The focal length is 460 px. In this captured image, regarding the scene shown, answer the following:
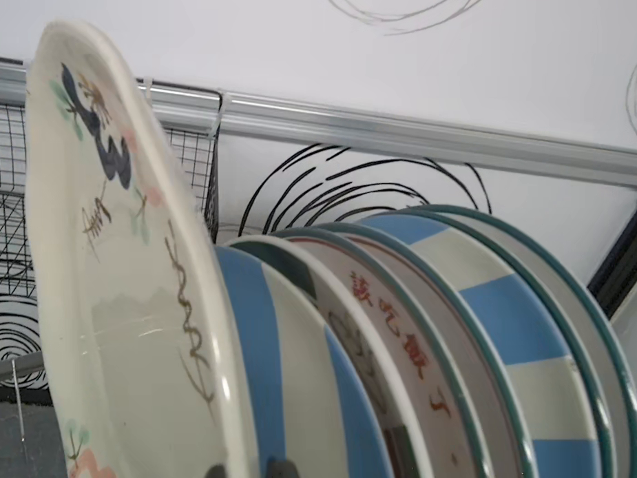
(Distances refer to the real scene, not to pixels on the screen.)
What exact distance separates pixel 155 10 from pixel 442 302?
1.200 ft

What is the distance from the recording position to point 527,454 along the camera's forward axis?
0.172 metres

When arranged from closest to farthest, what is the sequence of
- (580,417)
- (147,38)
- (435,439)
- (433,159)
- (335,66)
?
1. (435,439)
2. (580,417)
3. (147,38)
4. (335,66)
5. (433,159)

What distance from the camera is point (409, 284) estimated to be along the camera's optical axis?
0.196 metres

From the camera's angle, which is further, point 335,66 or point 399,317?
point 335,66

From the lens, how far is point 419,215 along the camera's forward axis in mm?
257

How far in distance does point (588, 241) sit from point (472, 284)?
0.499 metres

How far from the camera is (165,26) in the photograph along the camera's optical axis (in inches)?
16.23

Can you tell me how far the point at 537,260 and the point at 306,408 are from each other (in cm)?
12.9

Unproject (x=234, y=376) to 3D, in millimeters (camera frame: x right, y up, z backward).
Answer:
(-15, -23, -81)

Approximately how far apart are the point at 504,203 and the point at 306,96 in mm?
277

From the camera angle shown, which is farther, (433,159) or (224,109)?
(433,159)

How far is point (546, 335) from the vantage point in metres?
0.209

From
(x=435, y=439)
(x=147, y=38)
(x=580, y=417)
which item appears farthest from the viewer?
(x=147, y=38)

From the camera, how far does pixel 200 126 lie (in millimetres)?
437

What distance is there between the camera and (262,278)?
0.622ft

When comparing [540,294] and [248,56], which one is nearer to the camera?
[540,294]

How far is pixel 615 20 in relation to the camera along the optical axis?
0.493 meters

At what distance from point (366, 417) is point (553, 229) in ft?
1.772

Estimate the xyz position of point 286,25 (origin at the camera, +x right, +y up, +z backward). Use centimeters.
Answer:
(-3.3, 19.2, -43.5)

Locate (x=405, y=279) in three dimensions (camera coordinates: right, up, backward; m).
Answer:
(0.034, -0.016, -0.200)

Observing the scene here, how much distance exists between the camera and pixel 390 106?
49.7 cm

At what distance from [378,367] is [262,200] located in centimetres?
39.8
